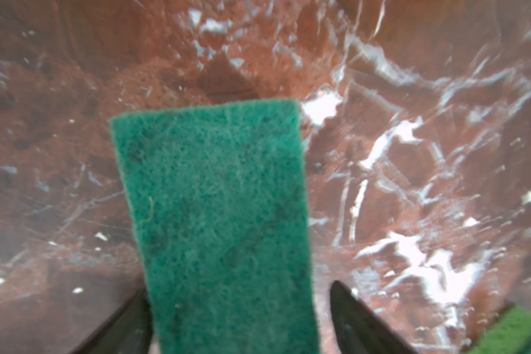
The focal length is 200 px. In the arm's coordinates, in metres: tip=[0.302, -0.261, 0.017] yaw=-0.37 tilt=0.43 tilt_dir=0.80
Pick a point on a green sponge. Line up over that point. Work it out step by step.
Green sponge: pixel (211, 165)
Spot straight below the gripper: (241, 295)
Error right in the picture ≈ -0.014 m
Error up in the picture ≈ 0.057 m
Picture right, in the arm's axes = (cos(yaw), sin(yaw)) = (cos(-0.37), sin(-0.37)) = (0.932, -0.362)
Picture up, in the arm's axes = (-sin(yaw), cos(yaw)) = (0.362, 0.932)
Move = error right × picture right + error up × picture up = -0.014 × (0.932, -0.362) + 0.057 × (0.362, 0.932) = (0.008, 0.058) m
Goal = tip + move = (0.302, -0.261) + (0.008, 0.058) = (0.310, -0.203) m
Distance to move = √(0.008² + 0.058²) = 0.059 m
Lined up already (within 0.02 m)? 0.059 ≥ 0.02, so no
